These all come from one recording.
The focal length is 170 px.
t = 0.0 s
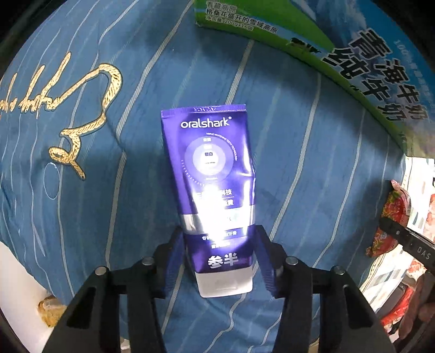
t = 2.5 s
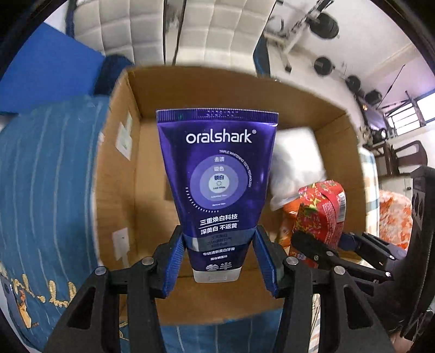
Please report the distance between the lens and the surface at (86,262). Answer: 0.18 m.
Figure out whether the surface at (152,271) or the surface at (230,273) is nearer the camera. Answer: The surface at (152,271).
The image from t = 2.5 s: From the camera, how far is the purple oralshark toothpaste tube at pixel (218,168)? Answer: 0.08 m.
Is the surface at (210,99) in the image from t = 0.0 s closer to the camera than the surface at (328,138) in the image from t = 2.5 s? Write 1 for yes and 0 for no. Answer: 1
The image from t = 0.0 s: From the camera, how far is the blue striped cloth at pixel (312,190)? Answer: 0.12 m.
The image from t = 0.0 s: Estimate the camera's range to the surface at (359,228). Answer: 0.13 m.
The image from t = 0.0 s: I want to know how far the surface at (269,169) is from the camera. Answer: 0.12 m.
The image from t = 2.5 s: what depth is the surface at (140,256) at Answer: 0.21 m.
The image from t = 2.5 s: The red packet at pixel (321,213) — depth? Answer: 0.14 m.
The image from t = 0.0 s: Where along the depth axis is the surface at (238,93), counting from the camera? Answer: 0.11 m.
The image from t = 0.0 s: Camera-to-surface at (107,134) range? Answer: 0.10 m.
